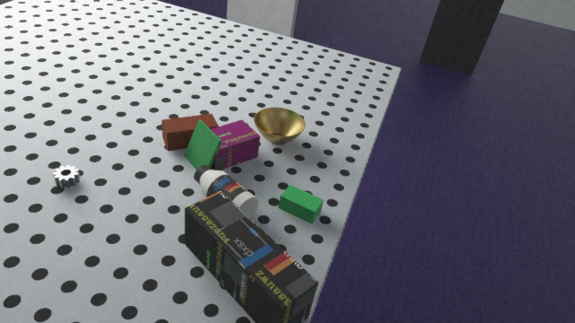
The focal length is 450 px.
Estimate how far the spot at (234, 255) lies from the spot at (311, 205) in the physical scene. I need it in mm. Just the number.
184

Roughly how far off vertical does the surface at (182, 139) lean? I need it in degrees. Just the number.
0

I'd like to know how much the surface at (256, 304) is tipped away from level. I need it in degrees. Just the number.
90

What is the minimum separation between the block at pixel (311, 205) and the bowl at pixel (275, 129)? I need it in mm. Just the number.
107

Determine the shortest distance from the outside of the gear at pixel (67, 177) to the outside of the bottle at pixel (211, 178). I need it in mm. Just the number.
170

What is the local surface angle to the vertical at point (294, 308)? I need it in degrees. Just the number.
0

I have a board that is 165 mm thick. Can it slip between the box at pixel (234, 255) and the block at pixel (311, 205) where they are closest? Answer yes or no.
No.

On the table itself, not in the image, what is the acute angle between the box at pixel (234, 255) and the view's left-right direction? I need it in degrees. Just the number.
47

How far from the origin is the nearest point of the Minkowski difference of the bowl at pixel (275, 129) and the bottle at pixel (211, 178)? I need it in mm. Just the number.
122

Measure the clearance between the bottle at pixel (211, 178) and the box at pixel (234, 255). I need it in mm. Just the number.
13

